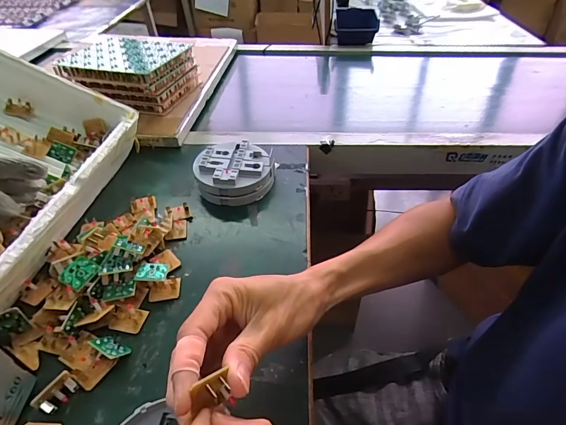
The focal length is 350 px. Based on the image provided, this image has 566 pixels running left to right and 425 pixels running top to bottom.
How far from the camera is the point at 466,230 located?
0.33 m

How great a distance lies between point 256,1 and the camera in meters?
2.21

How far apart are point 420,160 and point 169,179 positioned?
0.40 m

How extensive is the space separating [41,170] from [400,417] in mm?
482

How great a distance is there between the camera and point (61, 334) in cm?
34.1

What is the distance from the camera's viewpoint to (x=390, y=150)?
56.5cm

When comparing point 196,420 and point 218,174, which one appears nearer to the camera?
point 196,420

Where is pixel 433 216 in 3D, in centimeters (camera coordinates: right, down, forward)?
(16.3, 0.4, 36.9)

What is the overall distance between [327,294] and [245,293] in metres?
0.08

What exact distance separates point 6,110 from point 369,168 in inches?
20.86

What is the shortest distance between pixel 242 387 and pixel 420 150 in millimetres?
482

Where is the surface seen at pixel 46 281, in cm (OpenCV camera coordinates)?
(-24.2, 7.0, 38.5)

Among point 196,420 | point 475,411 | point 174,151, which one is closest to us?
point 196,420

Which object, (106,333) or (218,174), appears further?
(218,174)

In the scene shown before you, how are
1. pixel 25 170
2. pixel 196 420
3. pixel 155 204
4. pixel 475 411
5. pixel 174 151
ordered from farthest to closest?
1. pixel 174 151
2. pixel 155 204
3. pixel 25 170
4. pixel 475 411
5. pixel 196 420

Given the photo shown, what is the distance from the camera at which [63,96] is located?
511 mm

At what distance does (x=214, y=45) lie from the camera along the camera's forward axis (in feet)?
2.78

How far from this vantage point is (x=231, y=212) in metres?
0.47

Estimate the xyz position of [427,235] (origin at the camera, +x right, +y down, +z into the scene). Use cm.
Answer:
(15.0, 2.3, 35.3)

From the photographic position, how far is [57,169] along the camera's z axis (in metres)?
0.48

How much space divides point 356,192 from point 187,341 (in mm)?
718

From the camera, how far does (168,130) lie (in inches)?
24.03

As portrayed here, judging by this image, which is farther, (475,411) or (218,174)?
(218,174)
